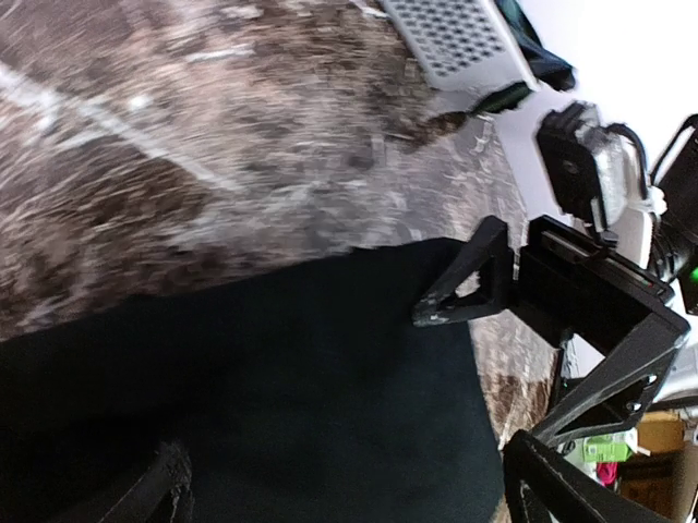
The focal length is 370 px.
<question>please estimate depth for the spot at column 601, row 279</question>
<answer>Its depth is about 152 millimeters.</answer>
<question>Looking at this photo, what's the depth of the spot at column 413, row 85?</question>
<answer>Around 337 millimeters.</answer>
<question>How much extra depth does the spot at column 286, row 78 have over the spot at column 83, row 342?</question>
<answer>Looks like 103 millimeters.</answer>
